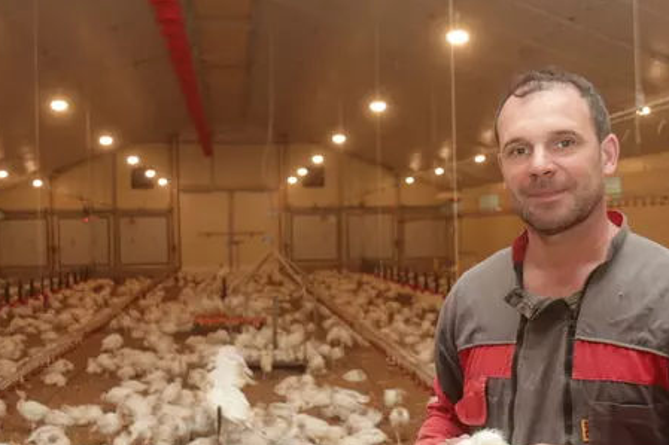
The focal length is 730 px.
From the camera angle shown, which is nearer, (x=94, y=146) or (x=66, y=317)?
(x=66, y=317)

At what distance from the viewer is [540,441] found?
47.9 inches

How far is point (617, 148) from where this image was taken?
1304 mm

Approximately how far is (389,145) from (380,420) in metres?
14.2

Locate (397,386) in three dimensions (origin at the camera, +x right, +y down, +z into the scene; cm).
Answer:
(63, 165, 729)

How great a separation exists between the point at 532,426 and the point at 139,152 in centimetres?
2377

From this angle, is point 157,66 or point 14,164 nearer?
point 157,66

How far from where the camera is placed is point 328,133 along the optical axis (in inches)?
830

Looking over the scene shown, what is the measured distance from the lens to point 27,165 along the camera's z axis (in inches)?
768

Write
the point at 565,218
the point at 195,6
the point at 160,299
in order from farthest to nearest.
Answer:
the point at 160,299
the point at 195,6
the point at 565,218

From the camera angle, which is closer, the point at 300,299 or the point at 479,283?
the point at 479,283

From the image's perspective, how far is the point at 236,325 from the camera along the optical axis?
10299mm

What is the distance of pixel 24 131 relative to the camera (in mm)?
15220

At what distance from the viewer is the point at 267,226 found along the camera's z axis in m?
23.7

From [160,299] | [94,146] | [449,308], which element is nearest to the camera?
[449,308]

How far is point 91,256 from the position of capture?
76.7ft

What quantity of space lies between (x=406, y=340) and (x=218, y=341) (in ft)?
7.73

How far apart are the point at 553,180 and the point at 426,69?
10.2m

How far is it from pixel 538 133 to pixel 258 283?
16.5 metres

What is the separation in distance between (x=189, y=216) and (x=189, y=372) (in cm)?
1666

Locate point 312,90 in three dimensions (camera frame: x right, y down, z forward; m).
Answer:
(-0.45, -2.79, 15.79)

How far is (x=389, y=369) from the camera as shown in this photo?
8166mm

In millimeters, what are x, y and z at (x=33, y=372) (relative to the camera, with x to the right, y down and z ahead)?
(-3192, 1616, 8108)
